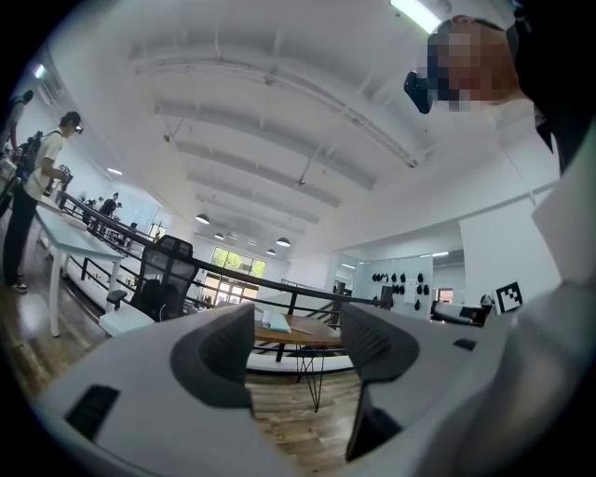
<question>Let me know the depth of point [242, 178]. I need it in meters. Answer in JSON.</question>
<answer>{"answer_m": 4.31}</answer>
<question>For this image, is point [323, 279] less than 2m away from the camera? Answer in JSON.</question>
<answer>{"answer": false}</answer>
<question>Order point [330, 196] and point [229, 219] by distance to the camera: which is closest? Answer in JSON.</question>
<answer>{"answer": "point [330, 196]"}</answer>
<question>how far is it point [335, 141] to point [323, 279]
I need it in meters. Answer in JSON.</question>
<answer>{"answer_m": 3.97}</answer>
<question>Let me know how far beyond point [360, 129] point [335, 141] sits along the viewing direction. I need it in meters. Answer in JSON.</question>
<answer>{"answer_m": 0.64}</answer>
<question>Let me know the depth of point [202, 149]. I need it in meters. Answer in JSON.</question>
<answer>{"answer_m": 3.30}</answer>
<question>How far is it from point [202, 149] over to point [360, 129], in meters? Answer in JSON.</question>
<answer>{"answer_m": 4.25}</answer>
